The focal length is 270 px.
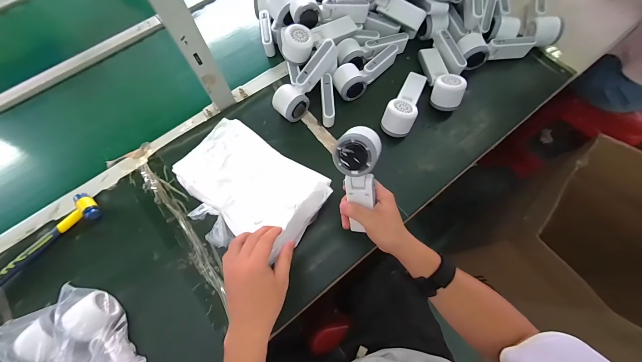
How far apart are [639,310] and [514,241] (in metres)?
0.69

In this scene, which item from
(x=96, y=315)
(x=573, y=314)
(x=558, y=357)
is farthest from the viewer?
(x=573, y=314)

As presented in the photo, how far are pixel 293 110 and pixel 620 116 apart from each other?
99.6cm

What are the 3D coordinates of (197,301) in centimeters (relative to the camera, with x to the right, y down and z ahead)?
(-20.5, 19.9, 44.6)

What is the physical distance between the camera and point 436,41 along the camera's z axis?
2.004 ft

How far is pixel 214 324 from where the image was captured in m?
0.44

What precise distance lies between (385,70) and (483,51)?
0.665 feet

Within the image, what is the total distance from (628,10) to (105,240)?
1248mm

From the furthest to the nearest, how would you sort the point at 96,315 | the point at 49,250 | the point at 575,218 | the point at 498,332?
1. the point at 575,218
2. the point at 49,250
3. the point at 96,315
4. the point at 498,332

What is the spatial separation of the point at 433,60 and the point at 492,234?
1.761 ft

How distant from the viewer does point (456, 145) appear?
532mm

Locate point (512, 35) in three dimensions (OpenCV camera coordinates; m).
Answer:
(0.421, -0.320, 0.593)

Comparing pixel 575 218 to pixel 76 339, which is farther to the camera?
pixel 575 218

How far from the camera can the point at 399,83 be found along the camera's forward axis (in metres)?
0.59

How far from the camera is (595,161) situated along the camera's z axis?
79.0 cm

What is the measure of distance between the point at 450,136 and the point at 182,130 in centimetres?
55.8

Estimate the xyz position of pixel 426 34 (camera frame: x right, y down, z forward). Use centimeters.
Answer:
(24.1, -33.6, 61.9)

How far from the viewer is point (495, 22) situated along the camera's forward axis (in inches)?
23.35

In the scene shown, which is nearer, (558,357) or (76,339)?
(558,357)

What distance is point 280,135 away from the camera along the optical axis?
0.56 m

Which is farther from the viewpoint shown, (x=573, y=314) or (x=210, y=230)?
(x=573, y=314)

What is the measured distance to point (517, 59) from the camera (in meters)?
0.64

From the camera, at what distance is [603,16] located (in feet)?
2.04
